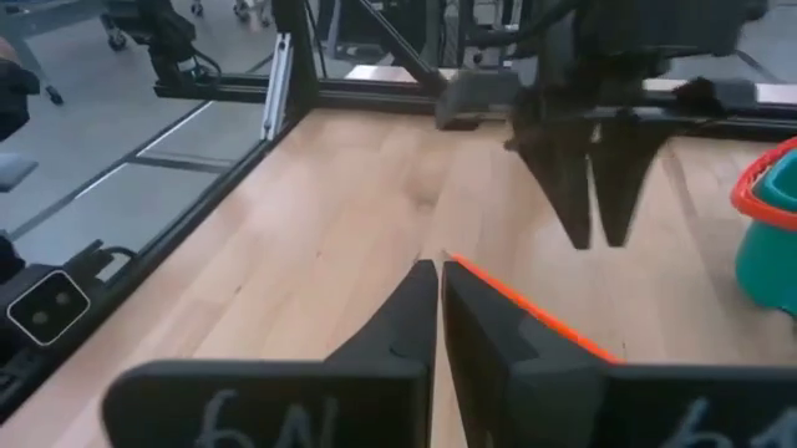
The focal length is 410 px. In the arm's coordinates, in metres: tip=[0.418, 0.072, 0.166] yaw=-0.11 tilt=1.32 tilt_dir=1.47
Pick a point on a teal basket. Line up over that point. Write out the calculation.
Teal basket: pixel (767, 249)
Where the gripper would land: below the image
Gap right in the image ≈ 0.248 m
Gap up in the image ≈ 0.145 m
Image right, in the arm's axes = (cos(yaw), sin(yaw)) = (cos(-0.11), sin(-0.11)) = (0.994, -0.110)
Image up, in the arm's axes = (-sin(yaw), cos(yaw)) = (0.110, 0.994)
Move = gap right * image right + gap up * image up = 0.248 * (0.994, -0.110) + 0.145 * (0.110, 0.994) = (0.262, 0.117) m
Goal = tip + move = (0.418, 0.072) + (0.262, 0.117) = (0.680, 0.189) m
Distance to move = sqrt(0.262^2 + 0.117^2) = 0.287 m
Lined up before the move (within 0.02 m)? 0.287 >= 0.02, so no
